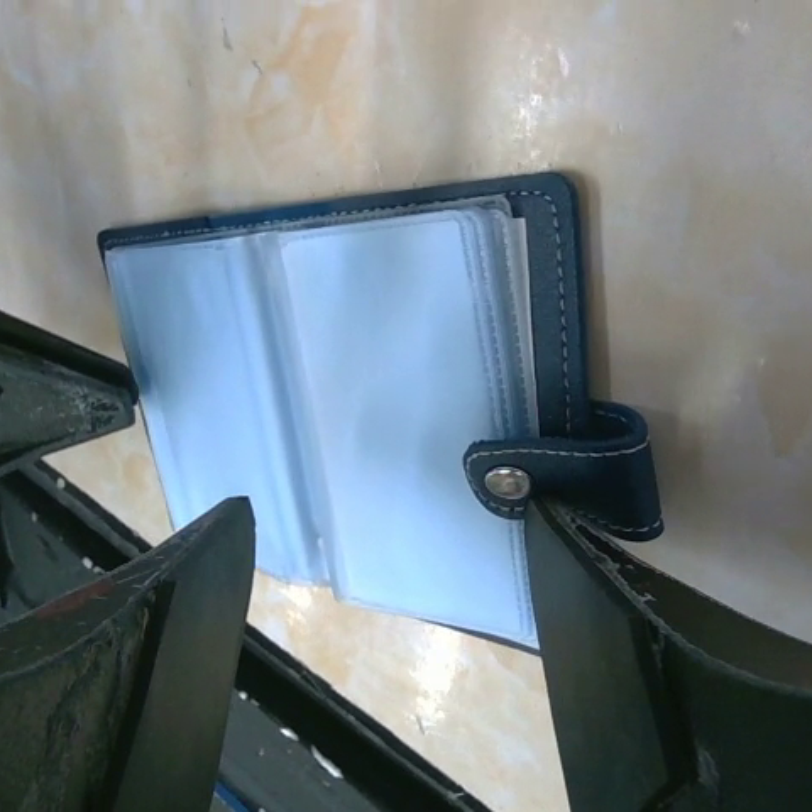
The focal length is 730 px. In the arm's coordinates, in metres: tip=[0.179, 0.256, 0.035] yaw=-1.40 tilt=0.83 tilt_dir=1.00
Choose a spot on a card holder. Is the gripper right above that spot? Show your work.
Card holder: at (369, 339)
Spot straight below the gripper: (440, 483)
Offset right in the image ≈ -0.018 m
Offset up in the image ≈ 0.030 m
Image right, in the arm's axes = (cos(yaw), sin(yaw)) = (cos(-1.40), sin(-1.40)) = (0.170, -0.985)
Image up, in the arm's axes = (-sin(yaw), cos(yaw)) = (0.985, 0.170)
Move = offset right × image right + offset up × image up = -0.018 × (0.170, -0.985) + 0.030 × (0.985, 0.170) = (0.026, 0.023) m
Goal = tip + move = (0.179, 0.256) + (0.026, 0.023) = (0.205, 0.279) m
Length of the move = √(0.026² + 0.023²) = 0.035 m
Lined up (within 0.02 m)? 0.035 ≥ 0.02, so no
